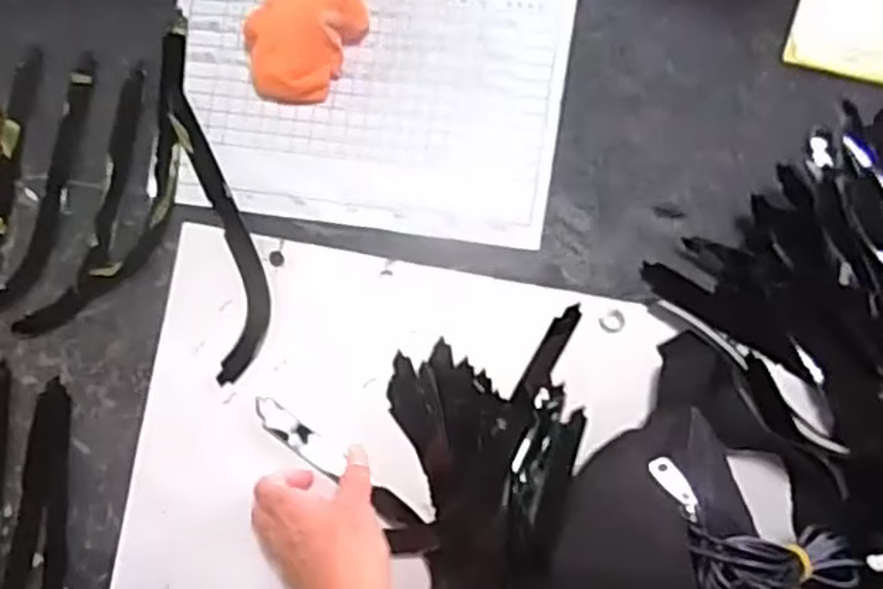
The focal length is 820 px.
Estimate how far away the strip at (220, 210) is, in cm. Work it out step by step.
Endpoints: (178, 14), (249, 367)
Real span ≈ 26.2 cm
Span in the image = √((249 - 178)² + (367 - 14)²) = 360 px
Depth = focal length · real span / span in the image = 820 · 26.2 / 360 = 59.7 cm
